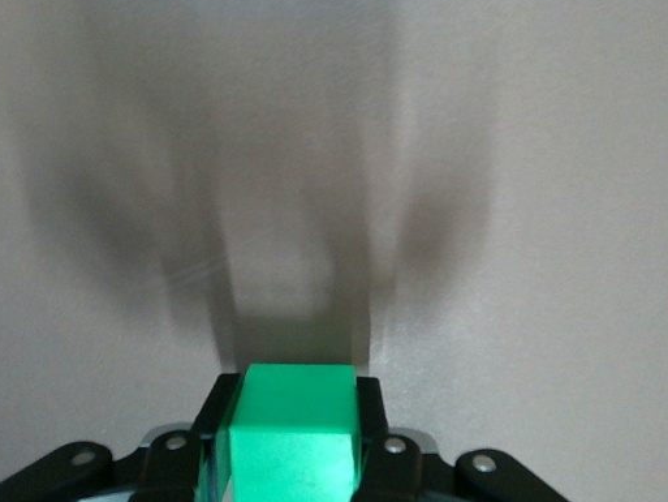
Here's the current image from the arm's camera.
The camera is separated from the spot at pixel [488, 177] by 15 cm.
The spot at pixel [330, 403] lies at roughly 14 cm from the camera.
Looking at the spot at pixel [570, 415] and the spot at pixel [311, 128], the camera sits closer to the spot at pixel [311, 128].
In camera coordinates, the spot at pixel [139, 103] has a depth of 15 cm.
